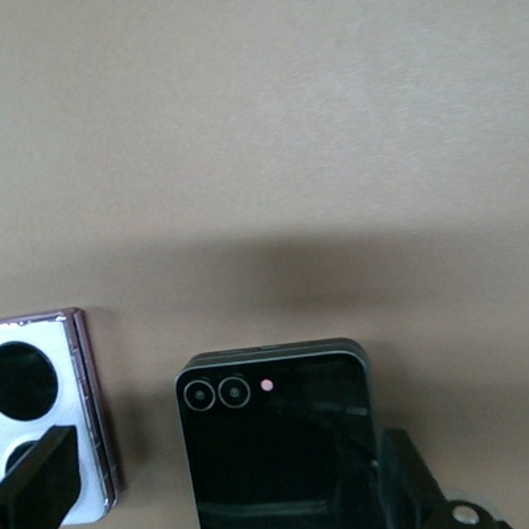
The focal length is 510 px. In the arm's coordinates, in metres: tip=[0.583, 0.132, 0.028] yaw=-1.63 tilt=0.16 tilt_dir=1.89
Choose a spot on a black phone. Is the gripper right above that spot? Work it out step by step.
Black phone: pixel (277, 417)
Going straight down, the gripper lands at: (244, 406)
Gap right in the image ≈ 0.012 m
Gap up in the image ≈ -0.003 m
Image right, in the arm's axes = (cos(yaw), sin(yaw)) = (cos(-1.63), sin(-1.63)) = (-0.059, -0.998)
Image up, in the arm's axes = (-sin(yaw), cos(yaw)) = (0.998, -0.059)
Move = gap right · image right + gap up · image up = 0.012 · (-0.059, -0.998) + (-0.003) · (0.998, -0.059) = (-0.004, -0.012) m
Goal = tip + move = (0.583, 0.132) + (-0.004, -0.012) = (0.579, 0.120) m
Distance to move = √((-0.004)² + (-0.012)²) = 0.013 m
Lined up (within 0.02 m)? 0.013 < 0.02, so yes
